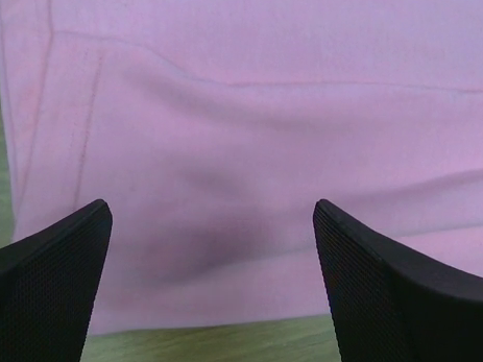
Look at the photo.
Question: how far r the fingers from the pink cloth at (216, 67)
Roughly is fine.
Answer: About 8 cm.

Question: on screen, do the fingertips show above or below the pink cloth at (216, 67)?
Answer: Below.

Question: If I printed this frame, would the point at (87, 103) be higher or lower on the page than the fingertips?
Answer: Higher.

